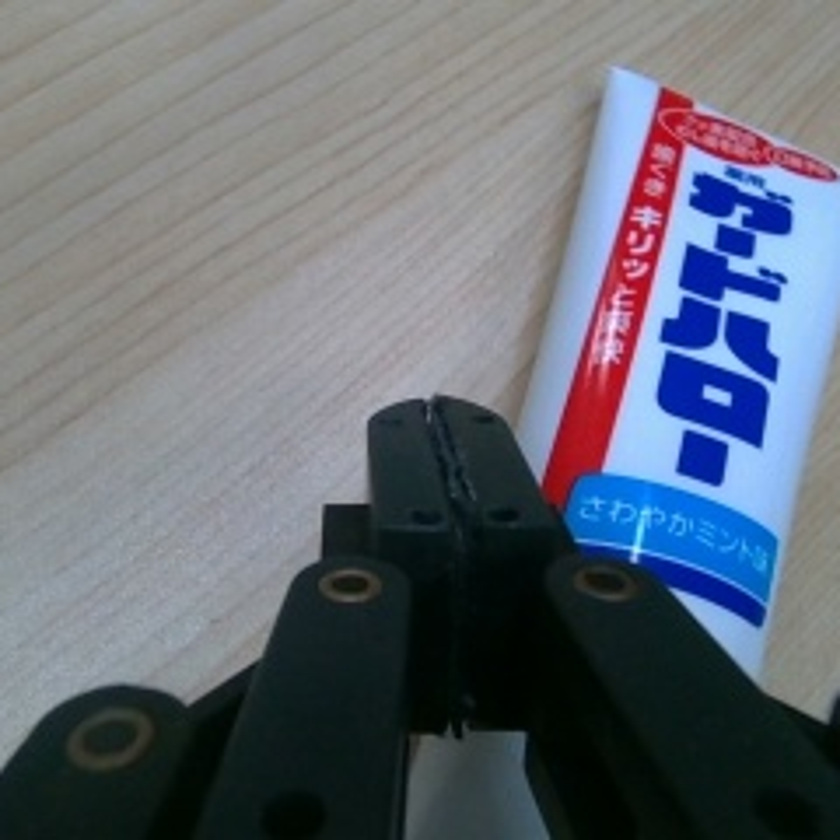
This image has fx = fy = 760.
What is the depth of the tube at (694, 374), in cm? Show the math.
Actual size ≈ 4.6 cm
Edge pixels: (549, 340), (818, 404)
Apparent size = √((818 − 549)² + (404 − 340)²) = 277 px
Distance = focal length × actual size / apparent size = 760 × 4.6 / 277 = 12.6 cm
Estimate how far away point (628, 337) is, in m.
0.12
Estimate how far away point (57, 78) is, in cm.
15.4
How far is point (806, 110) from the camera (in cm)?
16.8
